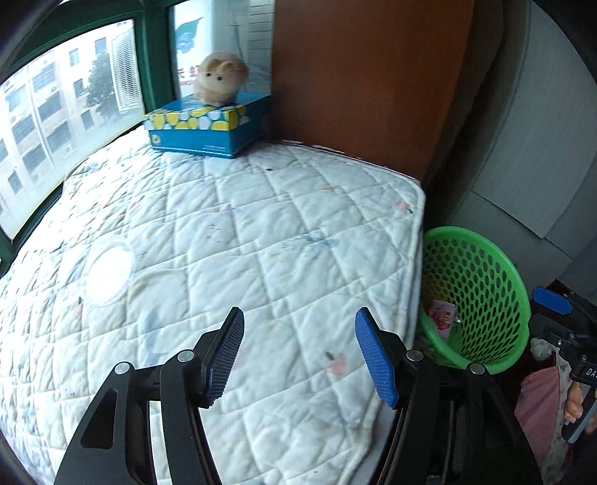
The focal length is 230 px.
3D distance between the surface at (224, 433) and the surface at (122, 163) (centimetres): 53
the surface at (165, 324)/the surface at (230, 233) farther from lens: surface at (230, 233)
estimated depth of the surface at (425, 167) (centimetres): 33
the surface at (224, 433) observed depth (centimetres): 13
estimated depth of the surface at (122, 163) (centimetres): 37
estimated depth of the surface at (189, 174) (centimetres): 33
